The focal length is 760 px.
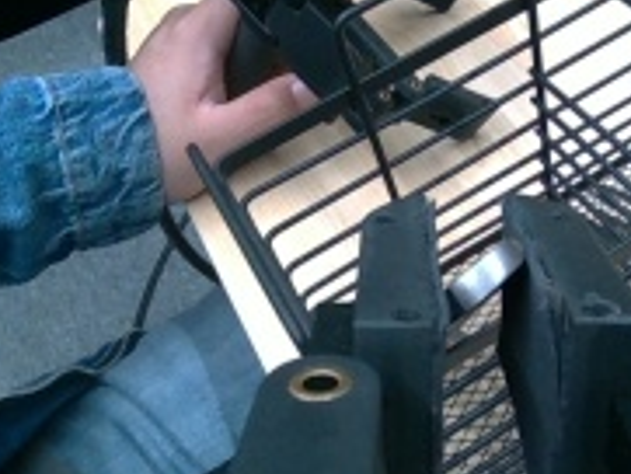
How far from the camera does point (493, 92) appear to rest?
36.5cm

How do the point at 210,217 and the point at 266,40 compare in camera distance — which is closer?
the point at 266,40

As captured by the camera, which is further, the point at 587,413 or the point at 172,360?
the point at 172,360

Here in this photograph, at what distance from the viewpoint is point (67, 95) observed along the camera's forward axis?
0.337 metres

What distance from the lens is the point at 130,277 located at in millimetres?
1244

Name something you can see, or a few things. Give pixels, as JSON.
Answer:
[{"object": "utensil handle", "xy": [486, 273]}]

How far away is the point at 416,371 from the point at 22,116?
29.4cm

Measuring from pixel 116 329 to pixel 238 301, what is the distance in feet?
2.972

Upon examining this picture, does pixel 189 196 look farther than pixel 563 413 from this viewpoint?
Yes

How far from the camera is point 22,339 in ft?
4.034

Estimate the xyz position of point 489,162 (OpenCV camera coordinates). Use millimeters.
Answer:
(78, -33, 331)

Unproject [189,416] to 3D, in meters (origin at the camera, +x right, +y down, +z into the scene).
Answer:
(-0.059, 0.086, 0.376)

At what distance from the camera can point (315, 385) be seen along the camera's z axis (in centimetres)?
7.1

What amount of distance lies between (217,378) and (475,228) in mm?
157

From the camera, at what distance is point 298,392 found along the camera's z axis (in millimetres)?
69

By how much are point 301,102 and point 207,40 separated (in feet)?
0.167

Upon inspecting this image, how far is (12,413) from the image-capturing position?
0.348 meters

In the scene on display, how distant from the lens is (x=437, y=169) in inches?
13.27
